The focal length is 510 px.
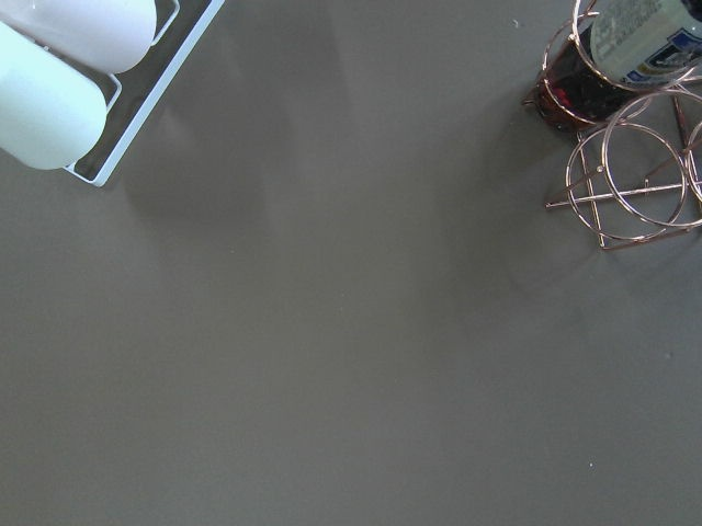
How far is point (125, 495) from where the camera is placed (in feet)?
1.32

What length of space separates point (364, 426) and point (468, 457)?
0.278 ft

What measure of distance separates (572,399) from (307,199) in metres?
0.27

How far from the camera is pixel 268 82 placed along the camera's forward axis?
43.1 cm

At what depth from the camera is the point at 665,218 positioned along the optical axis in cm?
41.5

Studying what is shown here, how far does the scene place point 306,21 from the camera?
1.429 ft

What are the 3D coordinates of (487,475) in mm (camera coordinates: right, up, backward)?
(106, -163, -398)

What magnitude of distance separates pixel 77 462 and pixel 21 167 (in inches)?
9.85

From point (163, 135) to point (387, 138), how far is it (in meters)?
0.19

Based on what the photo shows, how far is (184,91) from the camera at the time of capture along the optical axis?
43.2 centimetres

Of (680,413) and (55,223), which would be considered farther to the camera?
(55,223)

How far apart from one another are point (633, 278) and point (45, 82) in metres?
0.44

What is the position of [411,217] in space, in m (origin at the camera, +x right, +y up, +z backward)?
(0.050, 0.040, -0.420)

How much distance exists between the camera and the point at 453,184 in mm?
422

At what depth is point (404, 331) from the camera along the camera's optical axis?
16.13 inches

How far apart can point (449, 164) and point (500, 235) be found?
0.236 feet

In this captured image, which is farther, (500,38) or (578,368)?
(500,38)

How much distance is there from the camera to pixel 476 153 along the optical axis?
1.391ft

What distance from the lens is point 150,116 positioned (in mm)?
431

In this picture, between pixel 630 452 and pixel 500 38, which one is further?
pixel 500 38

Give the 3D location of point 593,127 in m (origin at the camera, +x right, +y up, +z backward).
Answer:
(0.201, 0.115, -0.422)
